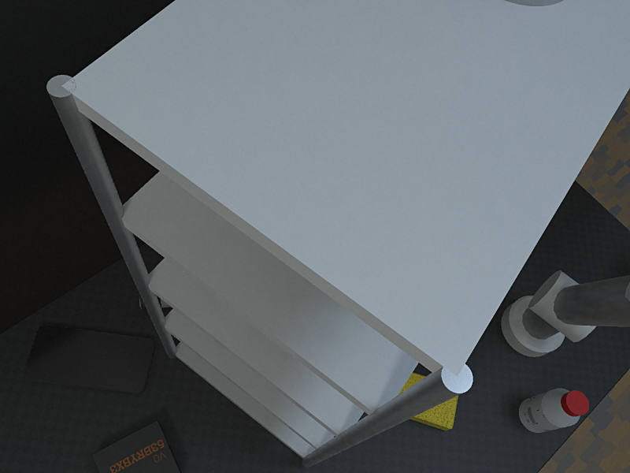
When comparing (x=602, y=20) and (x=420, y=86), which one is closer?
(x=420, y=86)

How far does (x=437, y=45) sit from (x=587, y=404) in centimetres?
56.3

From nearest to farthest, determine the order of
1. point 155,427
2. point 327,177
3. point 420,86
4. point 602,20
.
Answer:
point 327,177, point 420,86, point 602,20, point 155,427

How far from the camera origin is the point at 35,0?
53.2 cm

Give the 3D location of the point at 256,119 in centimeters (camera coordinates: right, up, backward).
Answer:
(-2.9, 5.9, -28.0)

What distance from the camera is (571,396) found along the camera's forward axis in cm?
69.8

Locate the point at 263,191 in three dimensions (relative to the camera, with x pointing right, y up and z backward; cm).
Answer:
(-2.4, 2.1, -26.3)

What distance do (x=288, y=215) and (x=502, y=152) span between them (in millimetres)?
120

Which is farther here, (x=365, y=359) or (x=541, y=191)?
(x=365, y=359)

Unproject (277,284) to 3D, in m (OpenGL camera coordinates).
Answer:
(-0.026, -0.034, -0.386)

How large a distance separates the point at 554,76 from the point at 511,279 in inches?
5.32

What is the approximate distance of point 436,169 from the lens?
0.28m

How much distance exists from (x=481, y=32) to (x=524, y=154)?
0.09 metres

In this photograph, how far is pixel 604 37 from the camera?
34.0 centimetres

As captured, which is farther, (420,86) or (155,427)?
(155,427)

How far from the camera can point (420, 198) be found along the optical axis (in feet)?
0.90

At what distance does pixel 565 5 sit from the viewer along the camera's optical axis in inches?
13.69

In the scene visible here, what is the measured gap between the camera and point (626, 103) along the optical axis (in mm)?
2052

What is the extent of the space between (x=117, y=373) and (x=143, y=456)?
11.7 cm

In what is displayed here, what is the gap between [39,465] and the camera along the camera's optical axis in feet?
2.25

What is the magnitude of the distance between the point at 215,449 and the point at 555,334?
50.6cm

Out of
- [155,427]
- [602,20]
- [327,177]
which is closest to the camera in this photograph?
[327,177]

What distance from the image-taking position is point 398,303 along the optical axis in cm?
24.8
